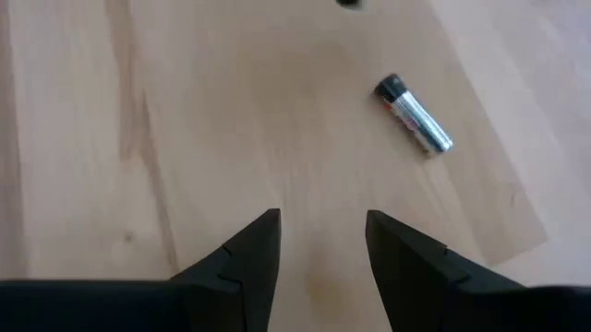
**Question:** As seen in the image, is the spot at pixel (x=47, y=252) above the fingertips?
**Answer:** no

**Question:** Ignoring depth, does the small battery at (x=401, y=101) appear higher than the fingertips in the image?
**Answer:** yes

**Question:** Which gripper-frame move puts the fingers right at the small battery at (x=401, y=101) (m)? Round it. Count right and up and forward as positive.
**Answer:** [+0.04, +0.03, +0.06]

